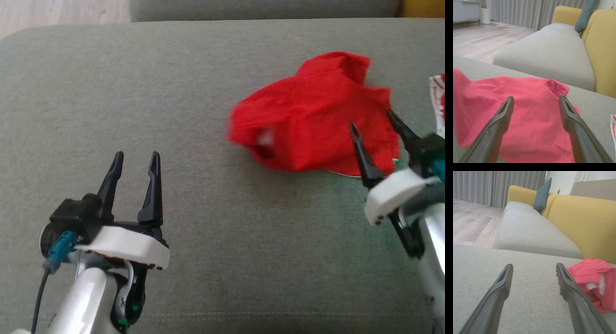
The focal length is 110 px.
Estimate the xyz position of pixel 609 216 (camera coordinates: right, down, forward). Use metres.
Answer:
(0.427, -0.207, 0.632)

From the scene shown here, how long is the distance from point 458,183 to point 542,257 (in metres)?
3.724

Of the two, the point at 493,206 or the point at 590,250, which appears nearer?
the point at 590,250

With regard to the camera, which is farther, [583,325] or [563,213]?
[563,213]

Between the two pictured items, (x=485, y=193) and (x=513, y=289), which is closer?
(x=513, y=289)

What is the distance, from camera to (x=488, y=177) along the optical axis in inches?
117.29

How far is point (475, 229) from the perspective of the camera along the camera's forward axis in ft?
4.904

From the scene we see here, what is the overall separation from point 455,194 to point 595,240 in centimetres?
377.6

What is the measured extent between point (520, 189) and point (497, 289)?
9.464ft

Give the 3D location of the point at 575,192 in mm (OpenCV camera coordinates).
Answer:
(589, -863, 1613)

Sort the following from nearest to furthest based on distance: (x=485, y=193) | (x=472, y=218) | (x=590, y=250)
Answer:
(x=590, y=250), (x=472, y=218), (x=485, y=193)

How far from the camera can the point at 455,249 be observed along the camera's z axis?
0.373 m

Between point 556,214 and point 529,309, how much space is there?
1.283 metres

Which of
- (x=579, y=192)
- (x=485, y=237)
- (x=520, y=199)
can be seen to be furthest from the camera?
(x=520, y=199)

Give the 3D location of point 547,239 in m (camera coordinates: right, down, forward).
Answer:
(0.080, -0.084, 0.706)

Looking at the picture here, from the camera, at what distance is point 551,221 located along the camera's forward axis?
1476 mm

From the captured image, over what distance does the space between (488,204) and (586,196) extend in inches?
111.05

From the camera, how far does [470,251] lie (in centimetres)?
37.4

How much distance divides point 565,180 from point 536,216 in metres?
1.170

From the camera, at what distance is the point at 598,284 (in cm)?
22.1

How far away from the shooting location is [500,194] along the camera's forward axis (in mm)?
3246

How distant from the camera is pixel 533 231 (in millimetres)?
737

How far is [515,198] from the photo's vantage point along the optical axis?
2611mm
